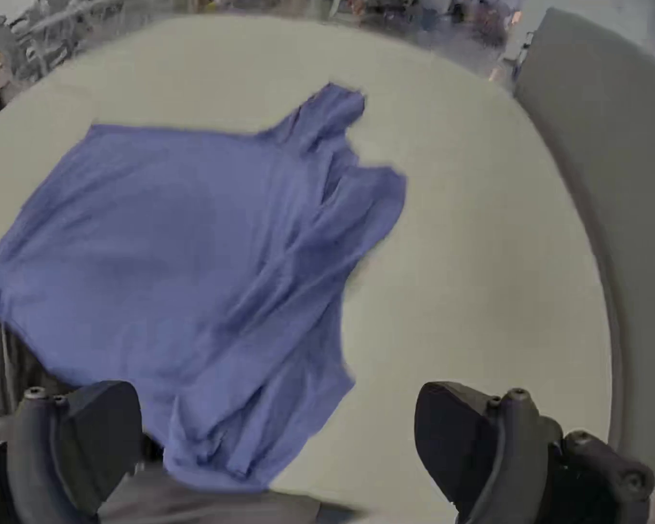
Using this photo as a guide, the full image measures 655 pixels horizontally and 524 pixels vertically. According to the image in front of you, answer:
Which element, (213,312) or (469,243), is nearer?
(213,312)

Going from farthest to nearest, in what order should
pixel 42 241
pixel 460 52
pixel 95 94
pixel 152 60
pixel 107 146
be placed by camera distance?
pixel 460 52 → pixel 152 60 → pixel 95 94 → pixel 107 146 → pixel 42 241

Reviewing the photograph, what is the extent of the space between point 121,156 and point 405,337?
1.606ft

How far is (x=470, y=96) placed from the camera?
738mm

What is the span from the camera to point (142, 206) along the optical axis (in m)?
0.303

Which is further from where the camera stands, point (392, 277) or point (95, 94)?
point (95, 94)

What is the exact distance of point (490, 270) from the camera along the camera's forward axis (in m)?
0.364

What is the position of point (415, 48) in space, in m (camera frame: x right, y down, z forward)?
(0.443, -0.932, 0.956)

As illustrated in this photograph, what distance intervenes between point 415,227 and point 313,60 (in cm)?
60.6

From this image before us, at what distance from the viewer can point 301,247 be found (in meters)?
0.305

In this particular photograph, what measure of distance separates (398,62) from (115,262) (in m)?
0.999

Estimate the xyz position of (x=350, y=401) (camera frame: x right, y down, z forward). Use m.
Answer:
(0.028, 0.141, 0.257)

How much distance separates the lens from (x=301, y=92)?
20.42 inches

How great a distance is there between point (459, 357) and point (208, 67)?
80.9 cm

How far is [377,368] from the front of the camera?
267 mm

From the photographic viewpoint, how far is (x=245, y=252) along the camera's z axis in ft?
0.988

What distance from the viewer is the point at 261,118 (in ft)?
1.449

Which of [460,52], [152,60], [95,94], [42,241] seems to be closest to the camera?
[42,241]

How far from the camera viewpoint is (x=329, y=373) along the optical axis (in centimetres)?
26.8

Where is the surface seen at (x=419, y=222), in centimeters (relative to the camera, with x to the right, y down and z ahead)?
(13.2, -5.5, 37.9)

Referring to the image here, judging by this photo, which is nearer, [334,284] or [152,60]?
[334,284]

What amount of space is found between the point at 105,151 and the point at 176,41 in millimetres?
717

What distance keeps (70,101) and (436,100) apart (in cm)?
101.7
